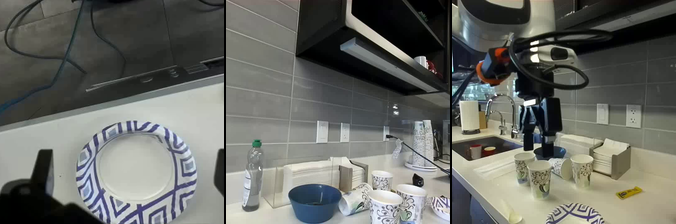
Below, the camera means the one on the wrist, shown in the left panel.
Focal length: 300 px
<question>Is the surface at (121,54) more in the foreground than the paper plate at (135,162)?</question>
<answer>No</answer>
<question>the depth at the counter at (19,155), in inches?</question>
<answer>Maybe 16.8 inches.</answer>
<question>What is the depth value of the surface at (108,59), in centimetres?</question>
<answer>I'd say 127.2 centimetres.</answer>
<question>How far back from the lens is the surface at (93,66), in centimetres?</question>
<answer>Approximately 127.9 centimetres.</answer>
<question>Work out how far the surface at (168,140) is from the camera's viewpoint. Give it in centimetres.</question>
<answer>It's roughly 37.6 centimetres from the lens.</answer>
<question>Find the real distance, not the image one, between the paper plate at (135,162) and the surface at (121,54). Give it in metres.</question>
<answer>That's roughly 0.901 metres.</answer>
